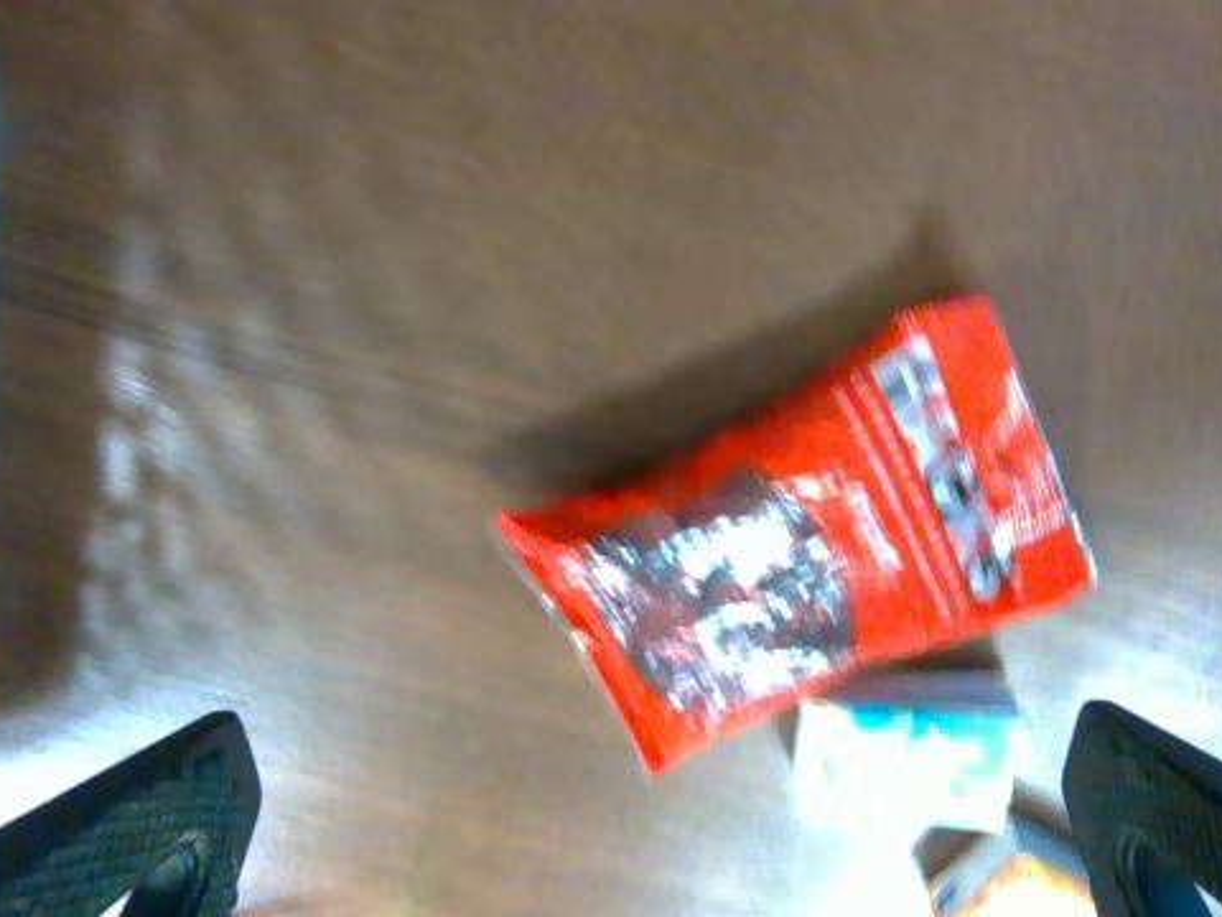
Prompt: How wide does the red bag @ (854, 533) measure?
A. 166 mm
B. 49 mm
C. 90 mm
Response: C.

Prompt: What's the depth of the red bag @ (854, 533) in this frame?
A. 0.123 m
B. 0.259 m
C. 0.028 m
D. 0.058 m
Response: B.

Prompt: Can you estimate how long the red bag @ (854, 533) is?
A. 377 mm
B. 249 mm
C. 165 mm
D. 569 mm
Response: C.

